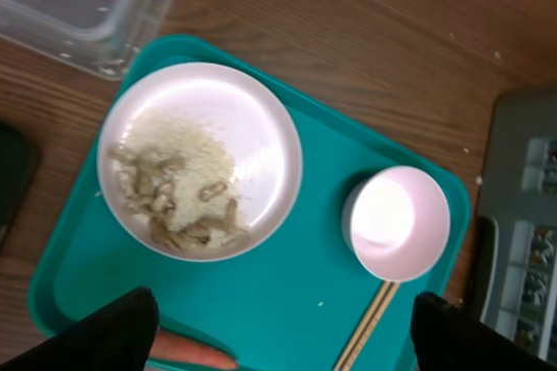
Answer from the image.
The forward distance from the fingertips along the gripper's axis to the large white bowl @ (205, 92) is 26.0 centimeters.
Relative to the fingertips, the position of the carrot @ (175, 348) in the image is lower.
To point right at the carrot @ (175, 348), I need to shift 10.2 centimeters to the left and 20.1 centimeters down.
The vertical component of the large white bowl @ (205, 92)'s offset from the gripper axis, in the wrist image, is 1.2 centimeters up.
